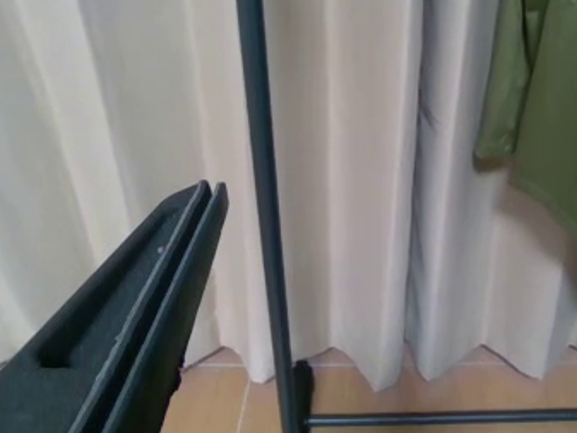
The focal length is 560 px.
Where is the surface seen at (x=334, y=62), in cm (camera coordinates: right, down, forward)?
(5.9, -19.5, 70.9)

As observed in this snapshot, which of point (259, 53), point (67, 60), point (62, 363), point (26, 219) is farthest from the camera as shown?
point (26, 219)

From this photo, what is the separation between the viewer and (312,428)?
905 millimetres

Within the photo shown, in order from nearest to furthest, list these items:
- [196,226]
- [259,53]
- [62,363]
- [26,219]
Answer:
[62,363] → [196,226] → [259,53] → [26,219]

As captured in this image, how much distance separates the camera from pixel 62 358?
0.354ft

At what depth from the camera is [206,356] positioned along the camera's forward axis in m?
1.030

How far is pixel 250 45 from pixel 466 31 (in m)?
0.254

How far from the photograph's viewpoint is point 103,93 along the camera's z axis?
0.705m

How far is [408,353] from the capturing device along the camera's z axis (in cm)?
94.7

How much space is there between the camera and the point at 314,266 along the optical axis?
893mm

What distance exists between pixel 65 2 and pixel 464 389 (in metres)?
0.796

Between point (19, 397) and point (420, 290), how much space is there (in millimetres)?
773

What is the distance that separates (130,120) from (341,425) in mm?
558

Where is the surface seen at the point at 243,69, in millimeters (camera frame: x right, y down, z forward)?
(-37, -129, 505)

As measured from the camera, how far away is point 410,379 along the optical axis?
3.115 ft

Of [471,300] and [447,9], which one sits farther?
[471,300]

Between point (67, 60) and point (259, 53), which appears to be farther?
point (67, 60)

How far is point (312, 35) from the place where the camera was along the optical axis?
692 millimetres

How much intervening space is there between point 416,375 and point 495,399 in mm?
139

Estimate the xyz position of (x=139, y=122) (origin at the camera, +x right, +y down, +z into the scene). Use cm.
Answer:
(-18.3, -11.9, 74.5)

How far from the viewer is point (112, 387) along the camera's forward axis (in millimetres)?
103

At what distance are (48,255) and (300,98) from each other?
18.66 inches

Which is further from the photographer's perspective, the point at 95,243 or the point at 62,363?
the point at 95,243
